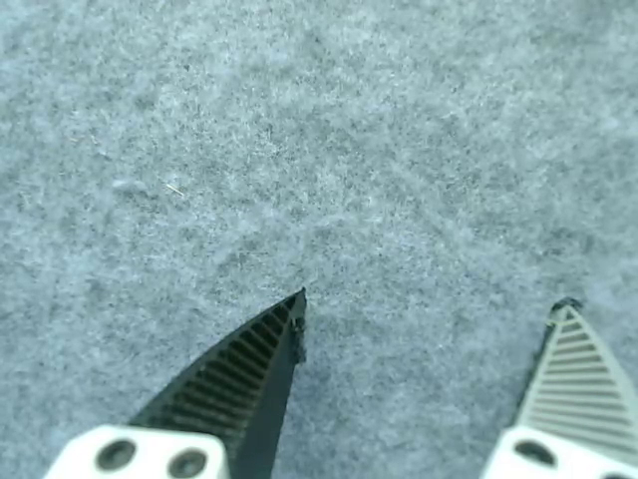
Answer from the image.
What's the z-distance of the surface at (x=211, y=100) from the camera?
The camera is 142 mm from the surface at (x=211, y=100).

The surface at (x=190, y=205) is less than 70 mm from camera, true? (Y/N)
N.

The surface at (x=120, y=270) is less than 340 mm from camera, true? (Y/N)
Y.

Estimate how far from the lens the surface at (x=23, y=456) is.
I'd say 140 mm.

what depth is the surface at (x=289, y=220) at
It's roughly 137 mm from the lens.

